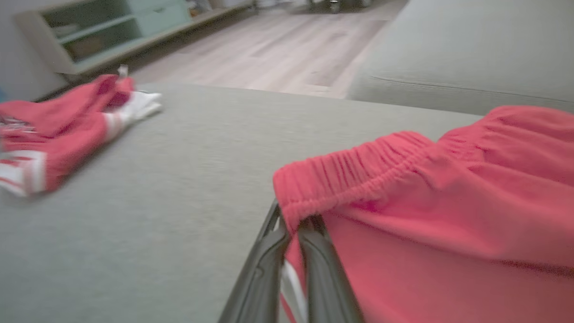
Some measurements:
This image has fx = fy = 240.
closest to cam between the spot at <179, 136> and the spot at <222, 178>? the spot at <222, 178>
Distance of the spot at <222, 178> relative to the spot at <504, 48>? 49 centimeters
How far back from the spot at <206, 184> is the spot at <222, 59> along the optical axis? 152 centimeters
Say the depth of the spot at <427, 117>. 24 centimeters
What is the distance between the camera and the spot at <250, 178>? 19 centimeters
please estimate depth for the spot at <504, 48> 38 centimeters
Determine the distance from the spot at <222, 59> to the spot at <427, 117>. 172 centimeters
